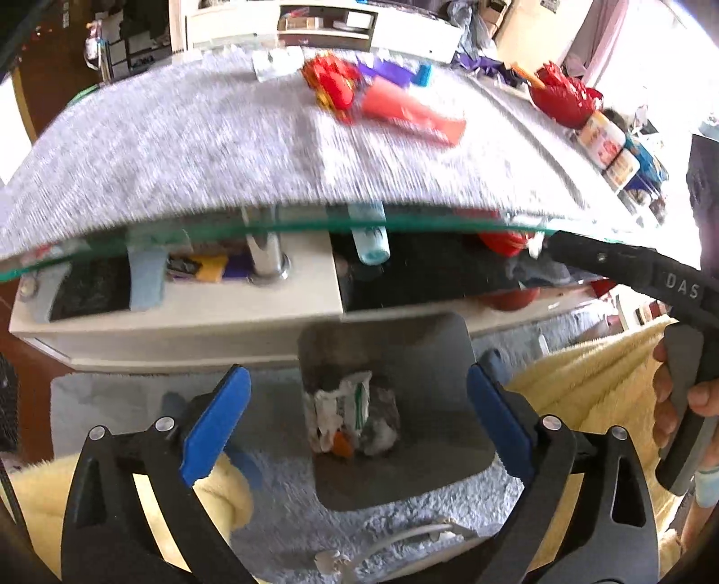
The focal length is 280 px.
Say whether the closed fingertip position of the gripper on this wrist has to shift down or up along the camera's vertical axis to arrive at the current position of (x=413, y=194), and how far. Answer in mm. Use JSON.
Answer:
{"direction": "up", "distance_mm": 95}

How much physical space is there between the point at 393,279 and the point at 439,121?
0.651 feet

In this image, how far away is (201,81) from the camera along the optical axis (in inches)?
8.84

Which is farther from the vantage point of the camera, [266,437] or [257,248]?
[266,437]

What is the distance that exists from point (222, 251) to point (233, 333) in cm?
9.6

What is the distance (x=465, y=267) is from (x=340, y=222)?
10.96 inches

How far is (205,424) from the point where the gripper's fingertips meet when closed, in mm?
78

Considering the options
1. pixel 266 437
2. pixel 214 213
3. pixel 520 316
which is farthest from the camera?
pixel 520 316

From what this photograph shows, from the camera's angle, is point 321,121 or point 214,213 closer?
point 214,213

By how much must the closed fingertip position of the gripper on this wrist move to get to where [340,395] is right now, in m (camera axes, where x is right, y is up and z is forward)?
(-0.033, -0.137, 0.295)

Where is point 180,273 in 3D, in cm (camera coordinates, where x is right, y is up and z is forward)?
(-20.8, 1.9, 27.2)

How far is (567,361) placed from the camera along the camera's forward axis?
0.32 meters

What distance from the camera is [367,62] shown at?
1.045 ft

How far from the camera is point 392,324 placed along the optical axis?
0.30m

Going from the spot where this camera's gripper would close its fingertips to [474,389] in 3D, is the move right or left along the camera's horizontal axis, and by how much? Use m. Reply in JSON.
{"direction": "right", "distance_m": 0.048}

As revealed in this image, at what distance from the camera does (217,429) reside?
76 millimetres

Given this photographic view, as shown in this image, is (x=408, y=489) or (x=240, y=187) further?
(x=408, y=489)

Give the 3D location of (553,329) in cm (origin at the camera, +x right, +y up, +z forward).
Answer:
(53.7, -11.2, 63.2)

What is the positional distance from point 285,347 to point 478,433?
0.895ft

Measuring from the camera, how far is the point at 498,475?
0.43 meters

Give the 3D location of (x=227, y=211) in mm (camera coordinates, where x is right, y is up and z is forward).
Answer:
(-74, 43, 136)

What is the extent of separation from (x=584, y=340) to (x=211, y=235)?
879 millimetres

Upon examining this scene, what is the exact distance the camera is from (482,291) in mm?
366

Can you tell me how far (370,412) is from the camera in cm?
42.3

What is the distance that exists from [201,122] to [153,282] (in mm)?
185

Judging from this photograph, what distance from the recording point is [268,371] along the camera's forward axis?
1.501 feet

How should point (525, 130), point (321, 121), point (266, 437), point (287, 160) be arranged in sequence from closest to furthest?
point (287, 160) < point (321, 121) < point (525, 130) < point (266, 437)
